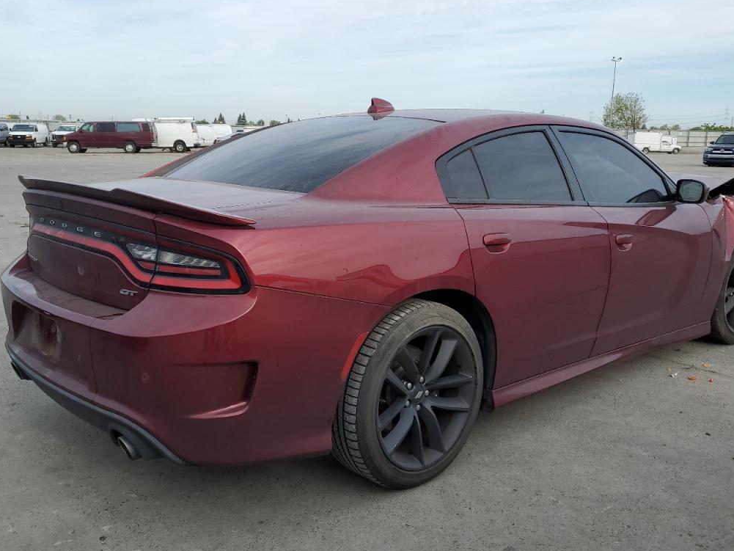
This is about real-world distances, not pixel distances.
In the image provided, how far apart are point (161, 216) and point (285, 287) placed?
0.47 m

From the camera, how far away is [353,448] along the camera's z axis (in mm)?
2662

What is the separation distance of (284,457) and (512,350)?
1.16m

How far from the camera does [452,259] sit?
9.21ft

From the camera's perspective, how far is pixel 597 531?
2.59 meters

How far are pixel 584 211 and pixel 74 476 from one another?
99.5 inches

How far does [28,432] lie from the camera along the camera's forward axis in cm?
337

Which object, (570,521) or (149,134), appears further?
(149,134)

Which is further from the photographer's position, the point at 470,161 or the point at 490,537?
the point at 470,161

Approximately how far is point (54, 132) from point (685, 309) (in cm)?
5594

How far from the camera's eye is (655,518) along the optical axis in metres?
2.67

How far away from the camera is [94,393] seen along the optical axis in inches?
99.4

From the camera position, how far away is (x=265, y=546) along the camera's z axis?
8.23 ft

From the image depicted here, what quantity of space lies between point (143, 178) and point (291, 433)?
5.85 feet

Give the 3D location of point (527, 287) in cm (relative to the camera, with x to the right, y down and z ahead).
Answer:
(69, 5, 311)

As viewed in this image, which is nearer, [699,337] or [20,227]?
[699,337]

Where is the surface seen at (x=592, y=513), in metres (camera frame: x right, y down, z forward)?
(0.85, 0.90, 2.71)

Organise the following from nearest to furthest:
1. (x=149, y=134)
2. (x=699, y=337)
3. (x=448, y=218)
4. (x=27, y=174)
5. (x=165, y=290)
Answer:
(x=165, y=290)
(x=448, y=218)
(x=699, y=337)
(x=27, y=174)
(x=149, y=134)

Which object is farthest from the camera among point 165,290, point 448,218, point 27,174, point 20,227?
point 27,174

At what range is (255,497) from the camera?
2845mm

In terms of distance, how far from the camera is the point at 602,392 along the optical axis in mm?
3932

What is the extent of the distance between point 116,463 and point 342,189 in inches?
59.9

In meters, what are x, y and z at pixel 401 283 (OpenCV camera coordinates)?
(0.13, 0.03, 2.66)
